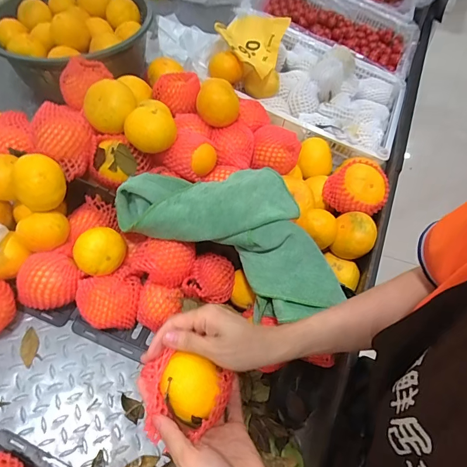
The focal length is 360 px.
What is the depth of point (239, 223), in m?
0.430
